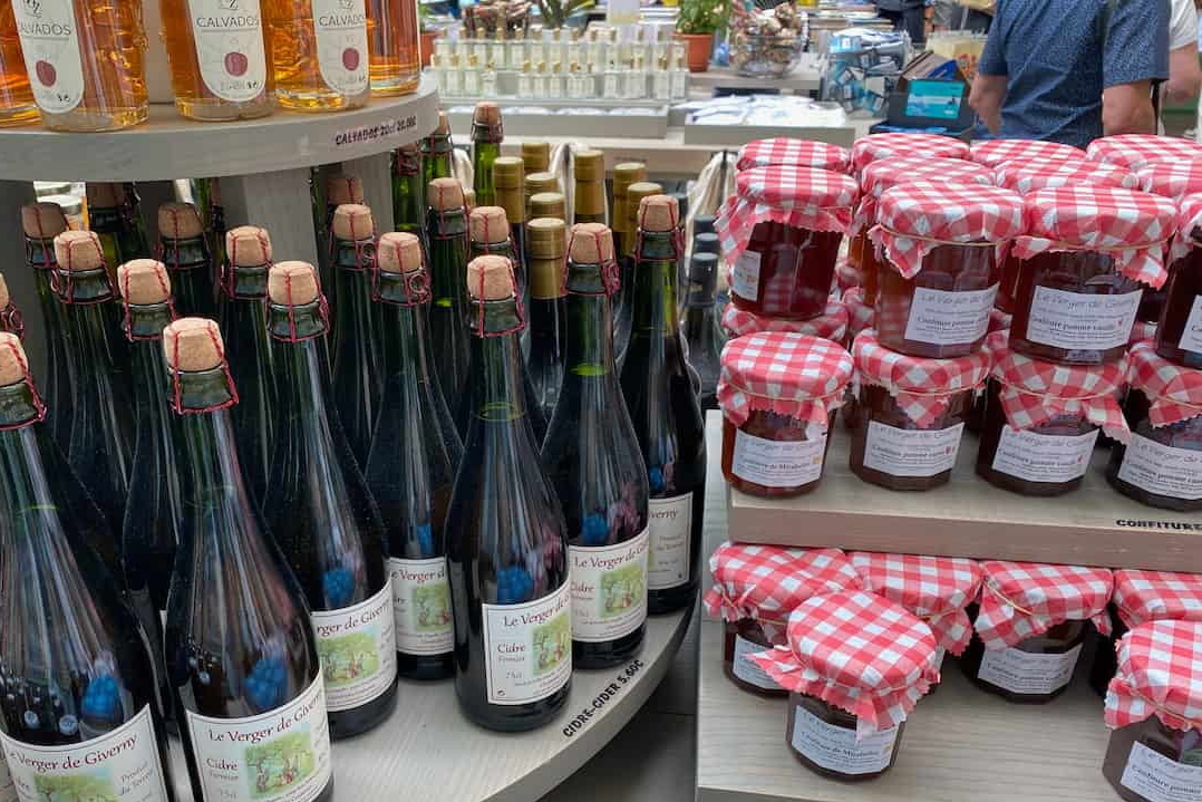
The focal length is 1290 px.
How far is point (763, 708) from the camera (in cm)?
85.3
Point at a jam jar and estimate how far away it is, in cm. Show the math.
Position in the image: (779, 409)
Edge pixels: (762, 496), (793, 334)
Apparent size = √((793 − 762)² + (496 − 334)²) = 165 px
True size ≈ 10.6 cm
Distance from the camera = focal length × true size / apparent size = 1290 × 10.6 / 165 = 82.9 cm
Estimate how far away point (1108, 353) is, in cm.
78.7
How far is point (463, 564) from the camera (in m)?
0.806
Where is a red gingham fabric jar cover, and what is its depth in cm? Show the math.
Position in the image: (855, 657)
Edge pixels: (748, 655), (937, 674)
Apparent size = √((937 − 748)² + (674 − 655)²) = 190 px
True size ≈ 10.9 cm
Distance from the camera = focal length × true size / apparent size = 1290 × 10.9 / 190 = 74.0 cm
